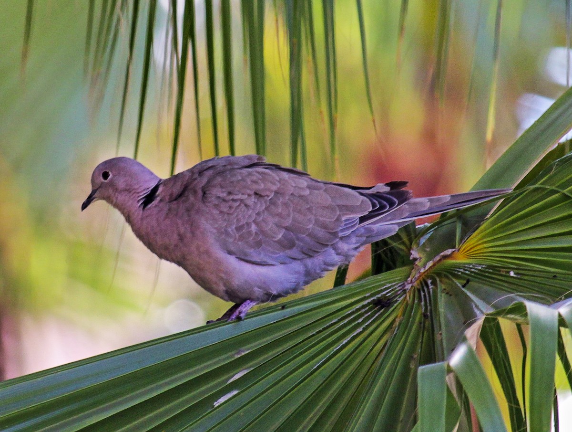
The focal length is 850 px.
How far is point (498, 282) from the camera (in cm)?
49.1
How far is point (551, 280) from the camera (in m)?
0.482
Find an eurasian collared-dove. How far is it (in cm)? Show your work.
Position in the image: (258, 220)
Opposite edges: (81, 206), (504, 192)
Span in the image = sqrt((504 - 81)**2 + (206 - 192)**2) = 423 px
True span ~ 31.0 cm
Distance from the camera = focal length * true span / span in the image = 850 * 31.0 / 423 = 62.3 cm
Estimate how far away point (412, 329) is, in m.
0.478
